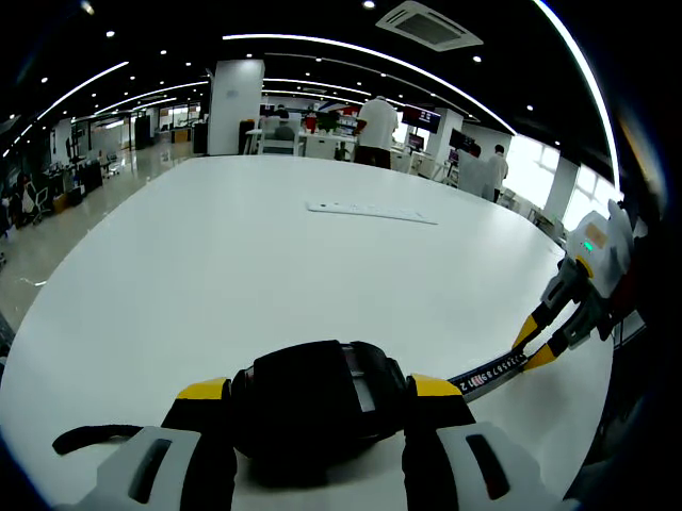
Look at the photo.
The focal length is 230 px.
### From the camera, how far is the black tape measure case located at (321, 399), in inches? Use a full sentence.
The black tape measure case located at (321, 399) has a depth from the camera of 2.6 inches.

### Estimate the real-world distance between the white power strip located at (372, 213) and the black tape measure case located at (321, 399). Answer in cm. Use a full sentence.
The distance from the white power strip located at (372, 213) to the black tape measure case located at (321, 399) is 41.2 centimeters.

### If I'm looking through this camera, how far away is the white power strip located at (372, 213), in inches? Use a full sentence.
In camera coordinates, the white power strip located at (372, 213) has a depth of 17.2 inches.

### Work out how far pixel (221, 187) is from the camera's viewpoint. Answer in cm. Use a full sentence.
Measured from the camera, pixel (221, 187) is 44.3 centimeters away.

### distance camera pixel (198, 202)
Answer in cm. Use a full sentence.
Pixel (198, 202) lies at roughly 36.7 centimeters from the camera.

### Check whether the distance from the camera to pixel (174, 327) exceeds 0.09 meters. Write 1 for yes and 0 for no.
1

